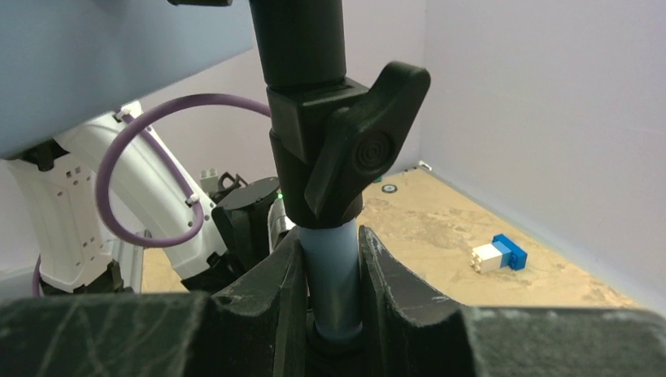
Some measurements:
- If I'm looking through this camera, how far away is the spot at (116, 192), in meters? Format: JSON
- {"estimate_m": 0.33}
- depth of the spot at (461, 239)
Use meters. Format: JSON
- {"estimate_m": 0.69}
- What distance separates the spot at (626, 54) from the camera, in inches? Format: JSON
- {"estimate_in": 19}
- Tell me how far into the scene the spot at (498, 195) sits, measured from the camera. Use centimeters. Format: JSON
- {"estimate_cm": 77}
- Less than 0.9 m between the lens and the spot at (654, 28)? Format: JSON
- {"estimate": true}
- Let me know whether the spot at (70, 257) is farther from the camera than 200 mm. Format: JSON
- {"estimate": true}
